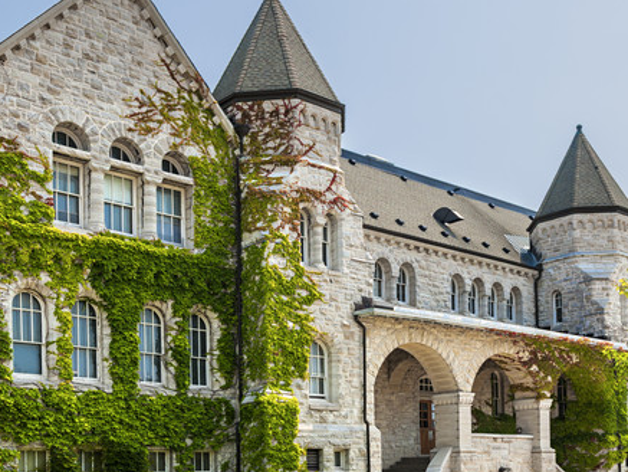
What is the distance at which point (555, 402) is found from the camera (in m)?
39.2

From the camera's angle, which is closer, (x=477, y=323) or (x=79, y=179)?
(x=79, y=179)

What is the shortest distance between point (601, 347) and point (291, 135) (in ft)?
55.4

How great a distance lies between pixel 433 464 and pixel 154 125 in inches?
558

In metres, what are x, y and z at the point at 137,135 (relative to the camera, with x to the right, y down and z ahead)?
(-4.80, -2.71, 26.17)

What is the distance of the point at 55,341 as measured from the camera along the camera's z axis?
2328 centimetres

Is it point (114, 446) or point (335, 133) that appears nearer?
point (114, 446)

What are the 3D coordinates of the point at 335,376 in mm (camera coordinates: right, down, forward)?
(643, 4184, 28748)

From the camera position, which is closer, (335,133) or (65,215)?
(65,215)

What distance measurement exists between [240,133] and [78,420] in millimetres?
10173

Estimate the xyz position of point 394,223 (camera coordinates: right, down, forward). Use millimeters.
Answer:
(3207, -483, 38743)

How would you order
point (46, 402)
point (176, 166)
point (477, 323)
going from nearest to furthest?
point (46, 402), point (176, 166), point (477, 323)

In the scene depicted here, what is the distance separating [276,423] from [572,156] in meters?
25.9

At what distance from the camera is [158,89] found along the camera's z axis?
27.1 metres

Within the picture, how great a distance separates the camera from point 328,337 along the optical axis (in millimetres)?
28768

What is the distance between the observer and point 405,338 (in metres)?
31.4

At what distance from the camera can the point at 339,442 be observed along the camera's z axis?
28.2m

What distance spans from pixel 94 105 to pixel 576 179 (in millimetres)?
26761

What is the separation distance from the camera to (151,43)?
89.2 feet

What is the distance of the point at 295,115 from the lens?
29.2 metres

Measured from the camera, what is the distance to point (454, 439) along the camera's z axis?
32.2 m

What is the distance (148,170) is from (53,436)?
762cm

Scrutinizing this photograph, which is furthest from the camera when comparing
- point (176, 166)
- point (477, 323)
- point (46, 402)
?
point (477, 323)
